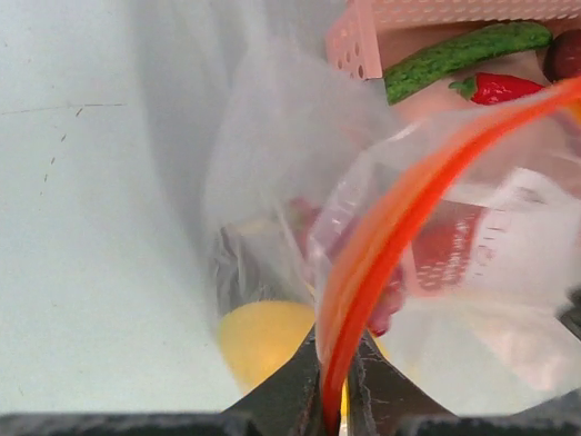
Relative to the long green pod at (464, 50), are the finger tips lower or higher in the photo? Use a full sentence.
The finger tips are lower in the photo.
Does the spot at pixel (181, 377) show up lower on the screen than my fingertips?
Yes.
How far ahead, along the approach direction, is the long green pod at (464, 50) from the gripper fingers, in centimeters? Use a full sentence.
The remaining forward travel before the fingers are even with the long green pod at (464, 50) is 30.2 cm.
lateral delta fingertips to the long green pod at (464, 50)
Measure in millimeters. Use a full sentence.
Measured left/right from the fingertips, the long green pod at (464, 50) sits 100 mm to the right.
